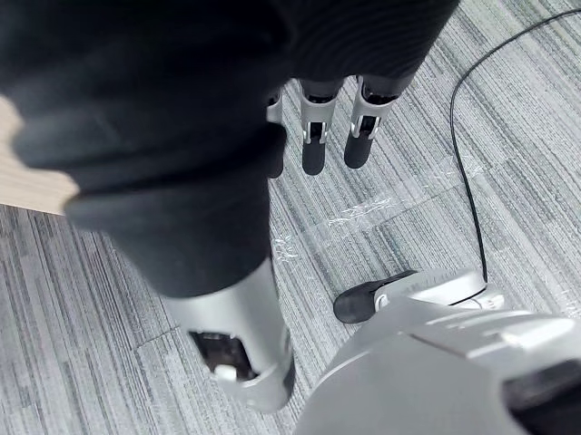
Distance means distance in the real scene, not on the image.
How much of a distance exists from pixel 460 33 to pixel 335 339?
2.244ft

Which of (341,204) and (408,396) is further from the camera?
(341,204)

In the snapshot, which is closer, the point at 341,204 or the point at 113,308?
the point at 341,204

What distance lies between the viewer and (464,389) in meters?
0.09

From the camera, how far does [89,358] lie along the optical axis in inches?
27.90

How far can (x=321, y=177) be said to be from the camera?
598mm

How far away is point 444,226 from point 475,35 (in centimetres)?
40.4

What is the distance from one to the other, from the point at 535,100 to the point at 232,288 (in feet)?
2.37

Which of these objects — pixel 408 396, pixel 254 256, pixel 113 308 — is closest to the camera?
pixel 254 256

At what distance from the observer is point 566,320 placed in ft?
0.38

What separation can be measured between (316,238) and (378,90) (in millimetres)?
468

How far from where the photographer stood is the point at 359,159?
180 millimetres

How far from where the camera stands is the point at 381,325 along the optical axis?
17.9 centimetres

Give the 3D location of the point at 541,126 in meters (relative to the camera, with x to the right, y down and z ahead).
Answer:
(0.489, -0.194, 0.509)

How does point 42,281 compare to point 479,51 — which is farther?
point 42,281

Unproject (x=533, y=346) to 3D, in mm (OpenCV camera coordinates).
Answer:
(93, 44, 100)

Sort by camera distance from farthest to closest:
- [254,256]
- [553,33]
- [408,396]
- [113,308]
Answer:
[113,308] > [553,33] > [408,396] > [254,256]

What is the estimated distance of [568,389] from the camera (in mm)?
80

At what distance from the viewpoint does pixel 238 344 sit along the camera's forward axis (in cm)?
6.9

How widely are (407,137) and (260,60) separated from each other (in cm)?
60.2

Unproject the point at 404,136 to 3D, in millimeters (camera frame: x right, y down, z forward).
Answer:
(251, -192, 567)

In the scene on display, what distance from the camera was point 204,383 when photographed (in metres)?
0.61

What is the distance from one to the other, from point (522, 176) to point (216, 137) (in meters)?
0.66
